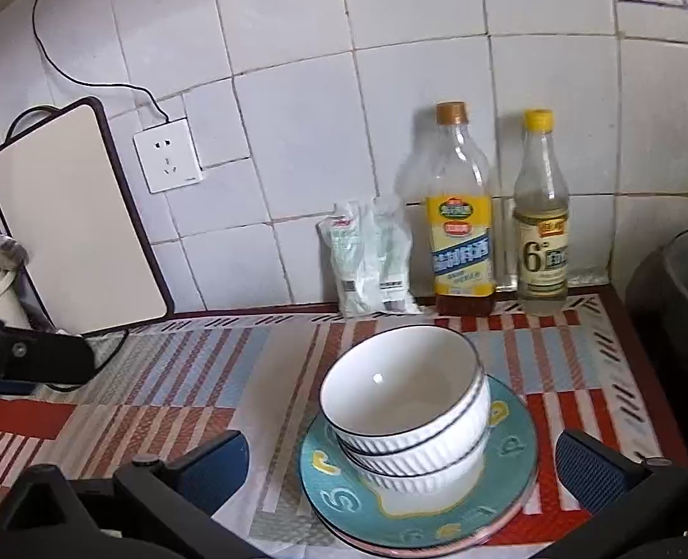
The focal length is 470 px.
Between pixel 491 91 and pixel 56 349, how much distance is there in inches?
19.38

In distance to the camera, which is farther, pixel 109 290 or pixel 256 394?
pixel 109 290

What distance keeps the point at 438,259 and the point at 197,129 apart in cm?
35.2

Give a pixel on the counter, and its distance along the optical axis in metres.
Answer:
(635,352), 0.456 metres

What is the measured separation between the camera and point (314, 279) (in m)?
0.669

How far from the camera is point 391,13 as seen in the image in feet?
1.533

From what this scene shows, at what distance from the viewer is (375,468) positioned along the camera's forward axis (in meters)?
0.309

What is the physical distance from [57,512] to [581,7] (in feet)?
1.910

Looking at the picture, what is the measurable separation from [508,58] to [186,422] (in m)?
0.554

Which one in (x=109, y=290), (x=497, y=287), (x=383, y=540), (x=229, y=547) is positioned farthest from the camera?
(x=109, y=290)

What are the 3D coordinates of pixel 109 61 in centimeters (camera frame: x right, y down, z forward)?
(-32.4, -30.1, 53.8)

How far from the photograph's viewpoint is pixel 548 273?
51.5 cm

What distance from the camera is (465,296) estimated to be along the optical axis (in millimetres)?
563

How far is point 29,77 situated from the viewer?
556 mm

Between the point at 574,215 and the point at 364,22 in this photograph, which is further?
the point at 574,215

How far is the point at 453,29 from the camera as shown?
0.464 m

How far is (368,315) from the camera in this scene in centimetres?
62.3

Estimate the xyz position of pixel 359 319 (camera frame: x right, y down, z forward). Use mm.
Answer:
(21, 52, 624)
